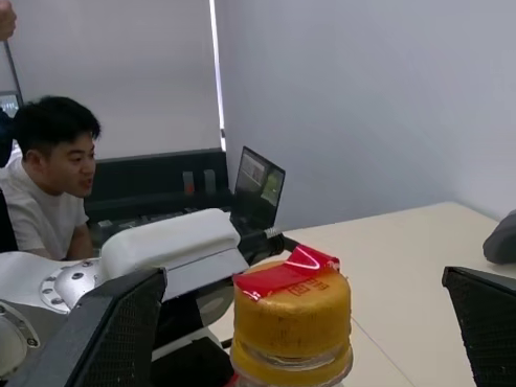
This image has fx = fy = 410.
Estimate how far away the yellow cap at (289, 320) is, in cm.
9.5
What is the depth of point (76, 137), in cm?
94.2
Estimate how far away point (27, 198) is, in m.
0.966
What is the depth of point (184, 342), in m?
0.170
